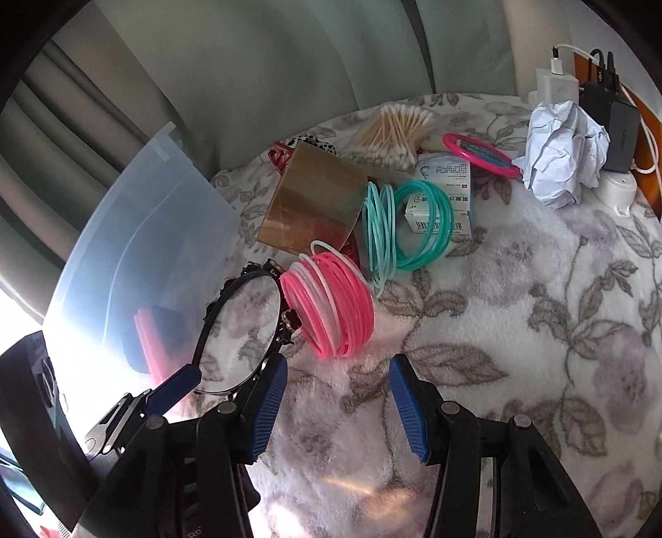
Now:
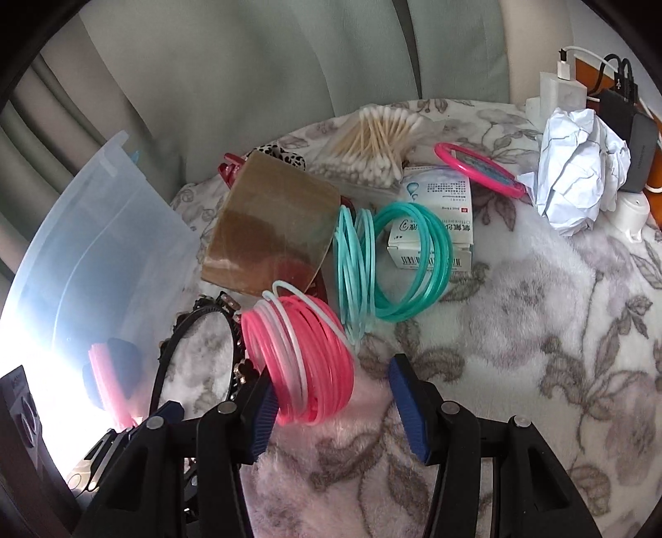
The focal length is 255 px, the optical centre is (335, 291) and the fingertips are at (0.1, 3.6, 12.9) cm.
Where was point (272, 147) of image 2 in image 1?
[309, 137]
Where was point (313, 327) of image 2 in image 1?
[343, 281]
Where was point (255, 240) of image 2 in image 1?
[302, 209]
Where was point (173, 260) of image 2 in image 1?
[214, 236]
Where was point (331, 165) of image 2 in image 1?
[359, 153]
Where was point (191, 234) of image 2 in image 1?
[232, 212]
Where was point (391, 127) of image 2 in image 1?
[407, 121]
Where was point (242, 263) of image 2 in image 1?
[292, 226]
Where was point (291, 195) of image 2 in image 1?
[329, 175]
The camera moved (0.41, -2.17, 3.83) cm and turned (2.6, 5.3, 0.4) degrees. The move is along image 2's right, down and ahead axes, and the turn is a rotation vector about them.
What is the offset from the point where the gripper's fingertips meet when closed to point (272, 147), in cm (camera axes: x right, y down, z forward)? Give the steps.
In image 1: (309, 137)
Lens distortion: too large to triangulate
Estimated depth ≈ 17.4 cm
Right of the camera ≈ -4.9 cm
Down from the camera ≈ -11.5 cm
From the fingertips = (right, down, depth) - fingertips = (-4.9, -11.5, 17.4) - (0.1, 3.6, 12.9) = (-5.0, -15.1, 4.5) cm
Would closing now pinch that exact spot? no
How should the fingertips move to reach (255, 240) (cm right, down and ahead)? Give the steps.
In image 1: (302, 209)
Lens distortion: too large to triangulate
Estimated depth ≈ 11.1 cm
Right of the camera ≈ -3.6 cm
Down from the camera ≈ -2.4 cm
From the fingertips = (right, down, depth) - fingertips = (-3.6, -2.4, 11.1) - (0.1, 3.6, 12.9) = (-3.7, -6.0, -1.8) cm
Would closing now pinch that exact spot? no
